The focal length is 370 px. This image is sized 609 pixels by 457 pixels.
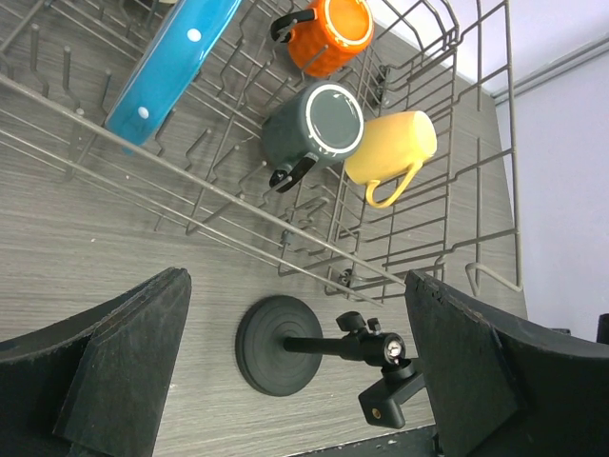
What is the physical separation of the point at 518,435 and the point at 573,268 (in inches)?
34.78

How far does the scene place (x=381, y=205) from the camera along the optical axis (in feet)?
1.58

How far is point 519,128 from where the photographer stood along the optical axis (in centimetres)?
92.3

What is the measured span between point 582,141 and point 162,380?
97.5 cm

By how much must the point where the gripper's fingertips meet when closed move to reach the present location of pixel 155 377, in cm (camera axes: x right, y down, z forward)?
(-4.3, 2.7, -3.6)

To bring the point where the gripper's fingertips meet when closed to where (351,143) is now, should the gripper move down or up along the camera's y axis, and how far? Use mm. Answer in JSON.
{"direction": "up", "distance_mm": 109}

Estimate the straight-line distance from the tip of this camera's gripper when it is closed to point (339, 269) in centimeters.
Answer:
36.7

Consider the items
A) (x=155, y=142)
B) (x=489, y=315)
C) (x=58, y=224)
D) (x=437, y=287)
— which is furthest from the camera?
(x=155, y=142)

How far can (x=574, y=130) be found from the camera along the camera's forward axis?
821 millimetres

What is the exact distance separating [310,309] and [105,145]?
0.950 ft

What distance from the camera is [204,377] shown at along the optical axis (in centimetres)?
38.0

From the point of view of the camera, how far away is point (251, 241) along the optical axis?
44.5 centimetres

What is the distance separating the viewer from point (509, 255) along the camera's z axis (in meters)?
0.80

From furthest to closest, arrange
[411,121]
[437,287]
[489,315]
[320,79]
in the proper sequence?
[320,79], [411,121], [437,287], [489,315]

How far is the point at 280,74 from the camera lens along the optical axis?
0.51 m

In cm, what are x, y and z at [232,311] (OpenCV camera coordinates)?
(-8.0, 9.0, 41.3)

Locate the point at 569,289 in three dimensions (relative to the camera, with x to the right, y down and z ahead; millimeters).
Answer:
(561, 126, 784)

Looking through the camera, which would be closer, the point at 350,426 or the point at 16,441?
the point at 16,441

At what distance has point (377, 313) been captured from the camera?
0.54m

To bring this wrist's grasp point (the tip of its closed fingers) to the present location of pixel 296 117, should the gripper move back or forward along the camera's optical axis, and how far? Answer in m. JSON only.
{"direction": "forward", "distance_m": 0.223}

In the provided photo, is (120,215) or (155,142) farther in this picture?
(155,142)

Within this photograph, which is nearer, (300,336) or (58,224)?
(58,224)

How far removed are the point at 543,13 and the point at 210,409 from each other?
2.971 ft

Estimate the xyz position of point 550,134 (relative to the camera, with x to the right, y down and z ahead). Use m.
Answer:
(0.571, -0.223, 0.860)

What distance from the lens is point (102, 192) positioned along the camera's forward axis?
1.188 feet

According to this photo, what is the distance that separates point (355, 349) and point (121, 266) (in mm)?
234

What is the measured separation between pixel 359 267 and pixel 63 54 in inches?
16.67
